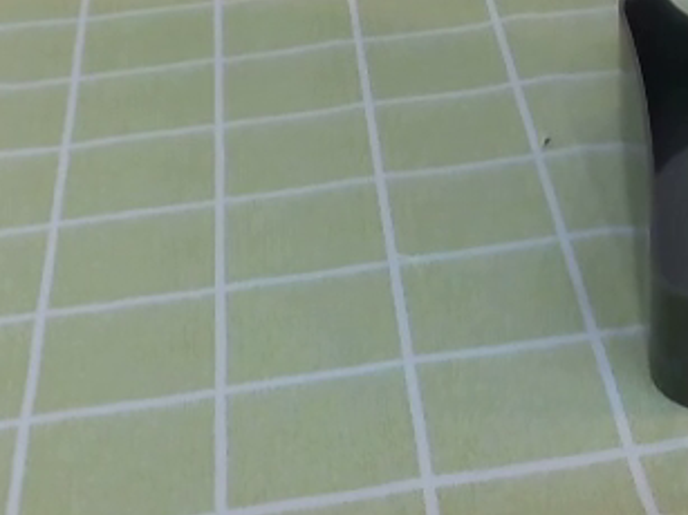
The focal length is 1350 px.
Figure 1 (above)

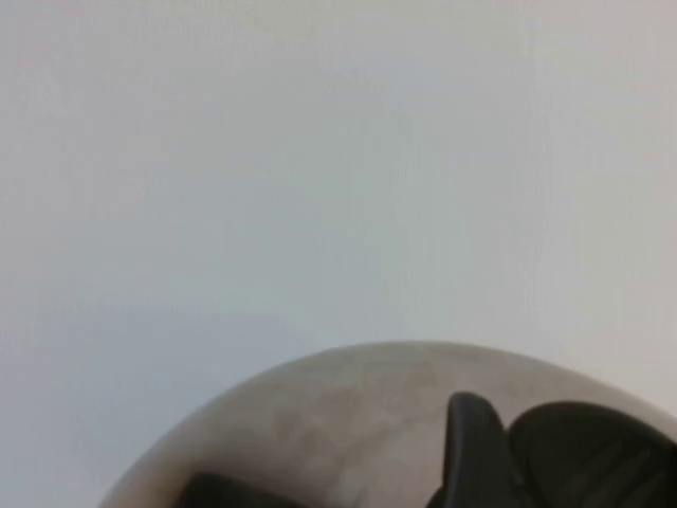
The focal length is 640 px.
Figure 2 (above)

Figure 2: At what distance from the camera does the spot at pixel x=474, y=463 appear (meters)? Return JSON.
{"estimate_m": 0.090}
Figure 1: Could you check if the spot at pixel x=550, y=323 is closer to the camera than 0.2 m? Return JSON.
{"estimate": false}
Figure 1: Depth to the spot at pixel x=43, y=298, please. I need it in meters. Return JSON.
{"estimate_m": 0.403}
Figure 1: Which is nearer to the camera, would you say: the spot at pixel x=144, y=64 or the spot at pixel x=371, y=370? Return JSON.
{"estimate": "spot at pixel x=371, y=370"}
